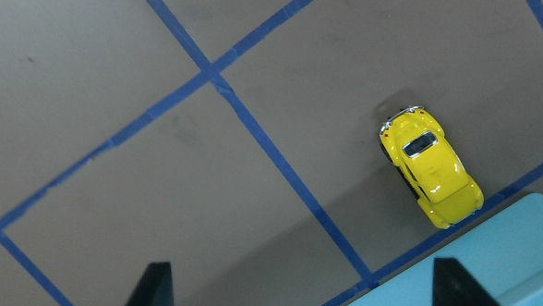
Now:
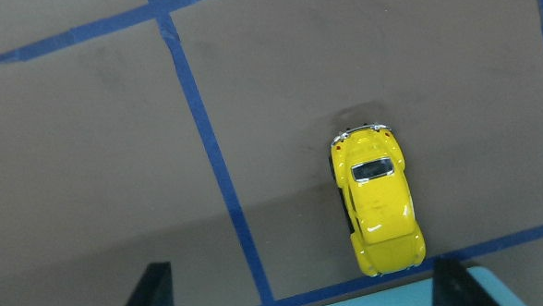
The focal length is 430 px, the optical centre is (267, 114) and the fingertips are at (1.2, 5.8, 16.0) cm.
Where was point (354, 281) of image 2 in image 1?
[432, 237]
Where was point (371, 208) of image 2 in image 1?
[428, 174]
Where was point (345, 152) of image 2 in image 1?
[393, 137]
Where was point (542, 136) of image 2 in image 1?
out of view
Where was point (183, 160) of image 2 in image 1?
[264, 184]
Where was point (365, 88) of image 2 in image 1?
[392, 81]
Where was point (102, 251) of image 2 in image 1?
[221, 276]
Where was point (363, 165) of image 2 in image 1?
[410, 143]
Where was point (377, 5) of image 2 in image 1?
[380, 14]
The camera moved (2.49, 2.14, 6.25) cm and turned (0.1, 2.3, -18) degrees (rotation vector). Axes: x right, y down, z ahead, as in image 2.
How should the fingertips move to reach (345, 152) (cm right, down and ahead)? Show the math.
Same point in image 1: (393, 137)
Lens distortion: small
With the camera's turn undone = (393, 137) rotated by (-0.1, -2.3, 18) degrees = (362, 172)
Disparity in y = 172 - 152 = 20 px
Pixels from centre = 172 - 114 = 58 px
Depth = (focal length × move down - pixels from centre × move ahead) / disparity = (430 × 2.14 - 58 × 6.25) / 20 = (920.2 - 362.5) / 20 = 557.7 / 20 = 27.9 cm
Right of the camera = (x - centre x) × depth / focal length = (345 - 267) × 27.9 / 430 = 5.1 cm
Down from the camera = (y - centre y) × depth / focal length = (152 - 114) × 27.9 / 430 = 2.5 cm
From the fingertips = (right, down, depth) - fingertips = (5.1, 2.5, 27.9) - (1.2, 5.8, 16.0) = (3.9, -3.3, 11.9) cm
Would closing now pinch that exact spot? no
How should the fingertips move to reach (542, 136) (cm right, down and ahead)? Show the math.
Same point in image 1: out of view, so can't triangulate
Depth by eye ≈ 29.5 cm
Right of the camera = (x - centre x) × depth / focal length = (542 - 267) × 29.5 / 430 = 18.9 cm
Down from the camera = (y - centre y) × depth / focal length = (136 - 114) × 29.5 / 430 = 1.5 cm
From the fingertips = (right, down, depth) - fingertips = (18.9, 1.5, 29.5) - (1.2, 5.8, 16.0) = (17.7, -4.3, 13.5) cm
Would closing now pinch that exact spot? no
